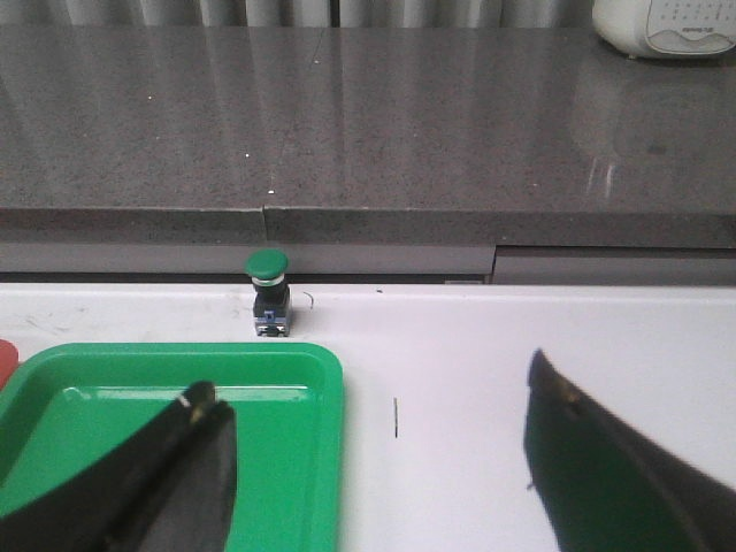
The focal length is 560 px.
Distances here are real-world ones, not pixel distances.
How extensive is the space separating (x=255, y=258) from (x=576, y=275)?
324 mm

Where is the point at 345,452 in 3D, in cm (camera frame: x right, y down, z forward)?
(-1.4, 14.3, 42.7)

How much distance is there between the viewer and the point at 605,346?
0.511m

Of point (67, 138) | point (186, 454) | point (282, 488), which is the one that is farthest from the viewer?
point (67, 138)

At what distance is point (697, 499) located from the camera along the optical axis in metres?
0.070

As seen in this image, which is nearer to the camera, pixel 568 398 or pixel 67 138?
pixel 568 398

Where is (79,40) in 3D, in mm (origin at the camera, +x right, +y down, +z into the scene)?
(-464, -362, 932)

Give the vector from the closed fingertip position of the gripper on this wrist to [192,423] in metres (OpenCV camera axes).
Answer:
(-0.032, -0.005, -0.021)

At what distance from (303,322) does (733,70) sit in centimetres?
73.7

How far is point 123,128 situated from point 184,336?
28.8cm

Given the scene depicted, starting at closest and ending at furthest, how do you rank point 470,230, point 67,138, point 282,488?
1. point 282,488
2. point 470,230
3. point 67,138

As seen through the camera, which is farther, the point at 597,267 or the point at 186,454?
the point at 597,267

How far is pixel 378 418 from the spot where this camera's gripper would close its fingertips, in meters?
0.346

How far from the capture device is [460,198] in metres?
0.541

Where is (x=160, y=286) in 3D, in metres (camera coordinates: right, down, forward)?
(-0.209, 0.025, 0.584)

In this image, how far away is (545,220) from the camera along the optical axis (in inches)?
20.80

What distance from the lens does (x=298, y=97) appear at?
2.440 feet

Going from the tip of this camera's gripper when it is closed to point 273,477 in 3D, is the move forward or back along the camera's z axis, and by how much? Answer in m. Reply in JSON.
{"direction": "forward", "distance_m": 0.293}

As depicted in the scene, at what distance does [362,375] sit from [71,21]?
93.6cm

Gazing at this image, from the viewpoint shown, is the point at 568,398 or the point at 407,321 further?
the point at 407,321

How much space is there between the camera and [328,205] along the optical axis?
1.744 feet

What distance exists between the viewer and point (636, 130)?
0.661 m

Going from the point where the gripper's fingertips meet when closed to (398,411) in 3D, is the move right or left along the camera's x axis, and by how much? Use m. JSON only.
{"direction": "right", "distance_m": 0.024}

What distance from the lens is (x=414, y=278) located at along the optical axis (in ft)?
1.934

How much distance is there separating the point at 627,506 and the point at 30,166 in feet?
2.145

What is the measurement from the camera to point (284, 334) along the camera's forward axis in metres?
0.522

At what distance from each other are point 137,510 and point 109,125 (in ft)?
2.234
